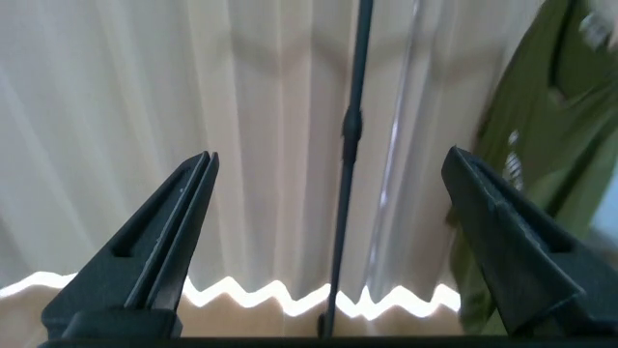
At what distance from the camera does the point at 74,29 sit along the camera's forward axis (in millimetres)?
617

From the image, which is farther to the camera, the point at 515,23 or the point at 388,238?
the point at 388,238

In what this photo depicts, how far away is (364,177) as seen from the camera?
0.77 m

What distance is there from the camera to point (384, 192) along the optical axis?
2.553 ft

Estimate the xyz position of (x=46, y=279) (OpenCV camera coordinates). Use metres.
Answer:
(-0.927, 0.385, 1.103)

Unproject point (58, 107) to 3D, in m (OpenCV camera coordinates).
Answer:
(-0.568, -0.146, 0.710)

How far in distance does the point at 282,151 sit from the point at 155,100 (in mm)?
302

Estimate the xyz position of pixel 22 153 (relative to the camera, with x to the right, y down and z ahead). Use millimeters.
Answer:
(-719, -47, 785)

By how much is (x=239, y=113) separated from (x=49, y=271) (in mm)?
943

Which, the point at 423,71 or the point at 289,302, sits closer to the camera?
the point at 423,71

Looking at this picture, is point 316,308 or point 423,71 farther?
point 316,308

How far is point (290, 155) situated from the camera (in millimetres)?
747

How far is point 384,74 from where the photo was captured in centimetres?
63.9

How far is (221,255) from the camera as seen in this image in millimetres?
974

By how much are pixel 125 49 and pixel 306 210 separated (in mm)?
543

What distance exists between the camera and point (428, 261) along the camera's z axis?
3.058 feet

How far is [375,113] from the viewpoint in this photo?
686 mm

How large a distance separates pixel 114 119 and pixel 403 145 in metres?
0.67

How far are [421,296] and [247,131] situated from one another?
2.519 feet

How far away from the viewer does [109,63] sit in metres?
0.65

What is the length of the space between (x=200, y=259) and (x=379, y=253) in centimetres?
55.1
